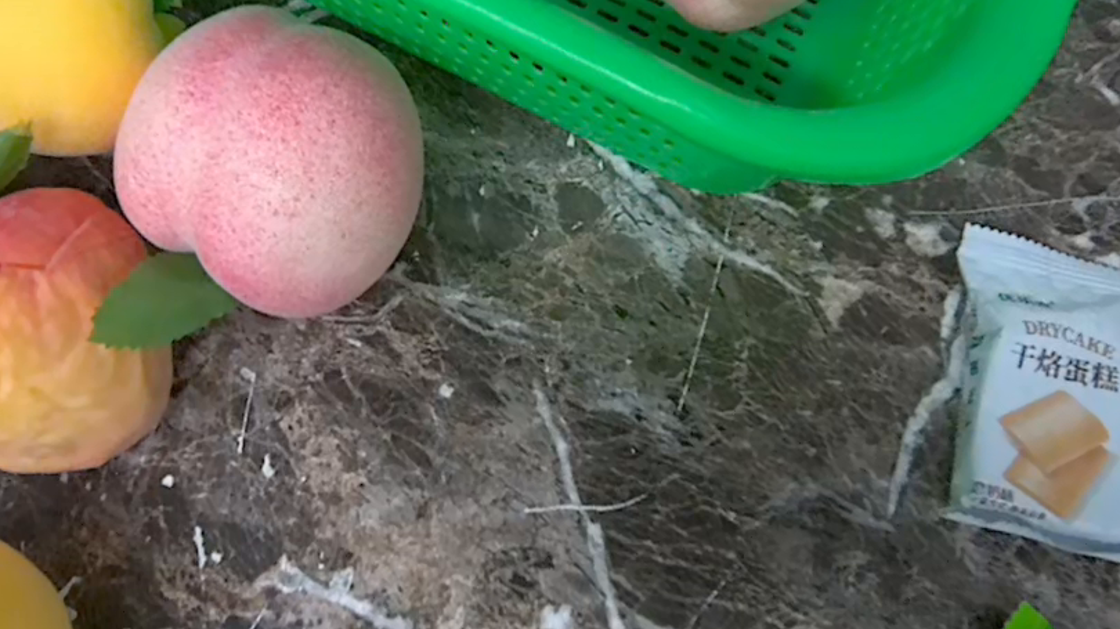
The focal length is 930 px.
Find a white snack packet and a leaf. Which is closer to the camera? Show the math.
White snack packet: at (1051, 308), depth ~ 27.2 cm
Leaf: at (0, 159), depth ~ 24.6 cm
Compare the depths: 24.6 < 27.2
Closer to the camera: leaf
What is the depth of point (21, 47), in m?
0.251
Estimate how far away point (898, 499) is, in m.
0.269
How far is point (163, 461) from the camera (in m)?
0.278
